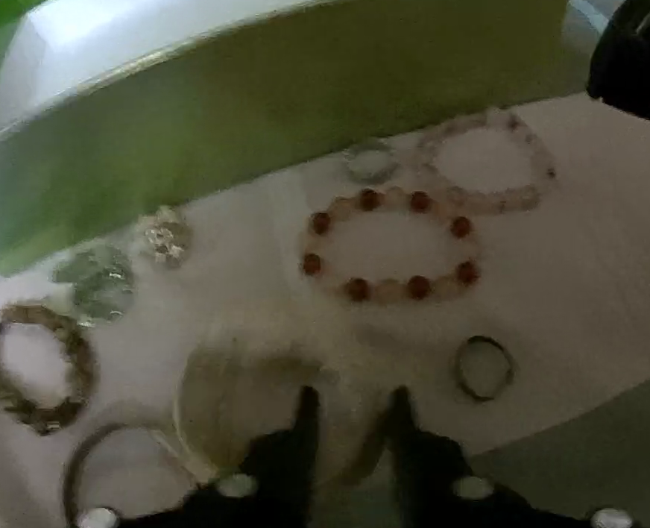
depth of point (434, 386)
Roughly is fine.
Answer:
14 cm
From where this photo was taken, how far away is point (583, 237)? Roughly is fine.
Answer:
16 cm
the depth at point (456, 50)? Roughly is fine.
Answer:
15 cm
quick q: point (411, 277) under 40 cm from the cam? Return a boolean.
Answer:
true
